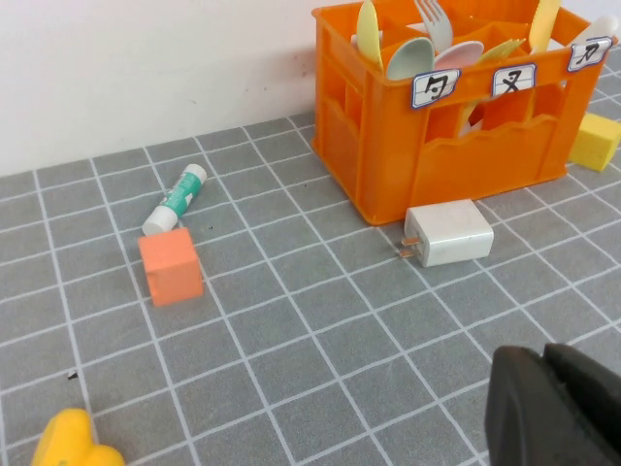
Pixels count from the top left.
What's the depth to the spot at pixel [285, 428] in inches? 13.8
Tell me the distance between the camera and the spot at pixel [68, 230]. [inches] 18.8
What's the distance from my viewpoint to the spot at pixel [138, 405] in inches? 14.2
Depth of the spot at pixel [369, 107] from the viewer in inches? 17.0
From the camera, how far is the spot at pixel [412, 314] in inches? 16.5
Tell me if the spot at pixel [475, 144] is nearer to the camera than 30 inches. Yep.
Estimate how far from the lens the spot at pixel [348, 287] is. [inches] 17.2
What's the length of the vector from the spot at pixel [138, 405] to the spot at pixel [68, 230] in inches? 7.2
